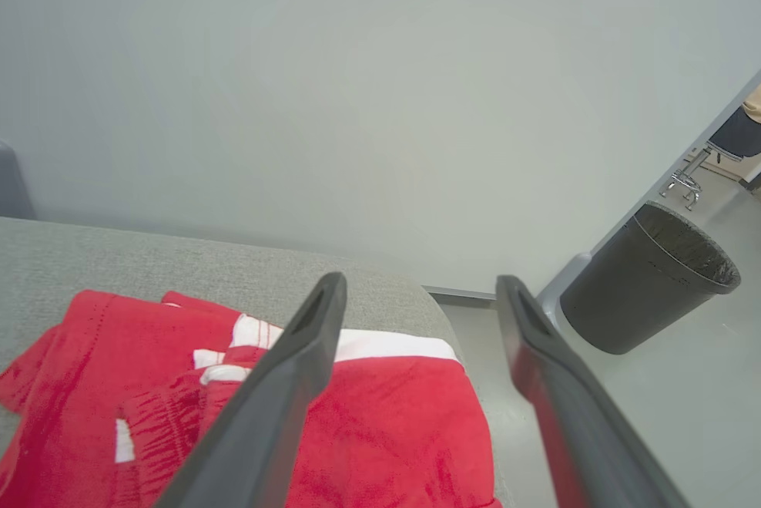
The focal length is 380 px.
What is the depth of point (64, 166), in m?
0.475
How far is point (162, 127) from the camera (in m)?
0.468
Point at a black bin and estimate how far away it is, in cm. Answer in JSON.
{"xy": [647, 287], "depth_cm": 83.3}
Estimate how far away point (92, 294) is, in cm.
21.2
